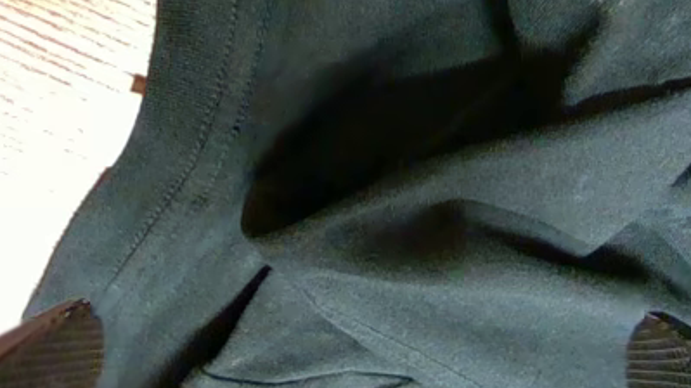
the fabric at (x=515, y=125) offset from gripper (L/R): right: 39 mm
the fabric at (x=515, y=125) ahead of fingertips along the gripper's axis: 65 mm
